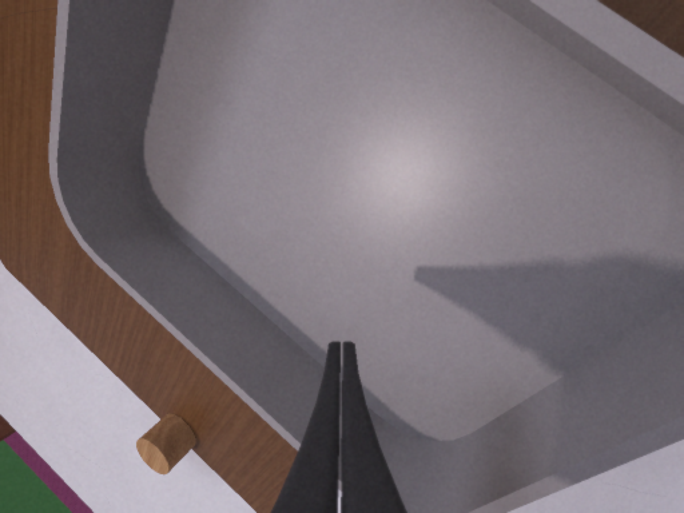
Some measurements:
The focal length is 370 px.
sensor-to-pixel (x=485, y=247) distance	14.0 centimetres
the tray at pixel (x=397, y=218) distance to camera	15.1 centimetres
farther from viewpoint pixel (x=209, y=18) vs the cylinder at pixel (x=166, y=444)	The cylinder at pixel (x=166, y=444)
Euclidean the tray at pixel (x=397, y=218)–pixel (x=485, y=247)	3.6 centimetres
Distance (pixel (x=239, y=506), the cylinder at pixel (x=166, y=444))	9.0 centimetres
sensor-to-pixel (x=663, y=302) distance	12.2 centimetres
